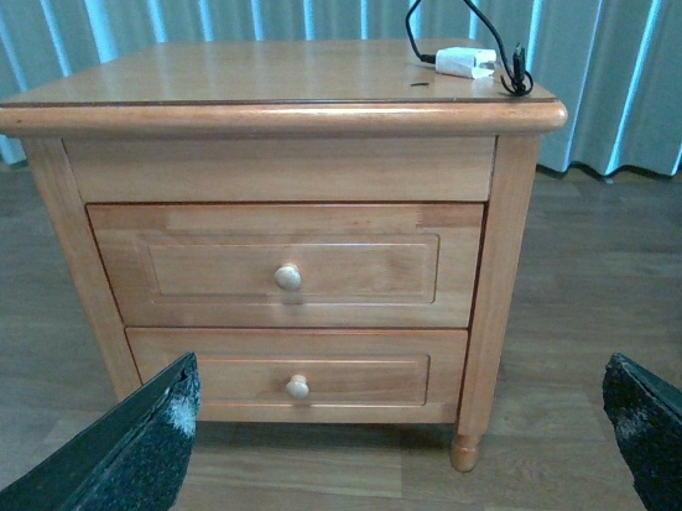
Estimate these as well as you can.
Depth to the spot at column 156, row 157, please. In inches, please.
17.3 inches
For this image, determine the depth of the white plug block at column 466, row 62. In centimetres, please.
46.8 centimetres
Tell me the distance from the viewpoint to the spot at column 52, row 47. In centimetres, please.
145.1 centimetres
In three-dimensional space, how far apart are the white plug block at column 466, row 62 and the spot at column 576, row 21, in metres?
1.075 metres
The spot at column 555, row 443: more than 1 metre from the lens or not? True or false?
false
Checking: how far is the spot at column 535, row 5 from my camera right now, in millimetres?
1308 millimetres
